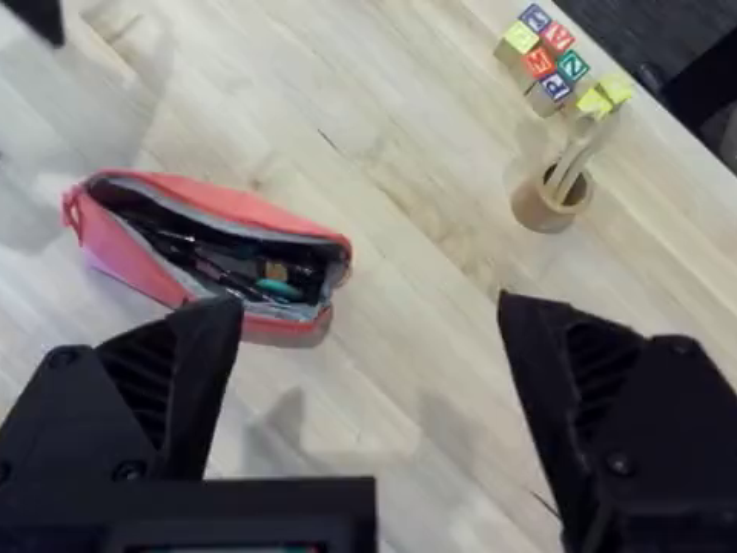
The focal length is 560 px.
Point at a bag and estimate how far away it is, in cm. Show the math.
Pixel: (200, 254)
Edge pixels: (69, 190), (330, 301)
Apparent size = √((330 - 69)² + (301 - 190)²) = 284 px
Actual size ≈ 22.0 cm
Distance from the camera = focal length × actual size / apparent size = 560 × 22.0 / 284 = 43.4 cm
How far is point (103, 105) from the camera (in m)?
0.525
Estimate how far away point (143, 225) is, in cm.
44.1
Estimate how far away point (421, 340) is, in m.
0.524
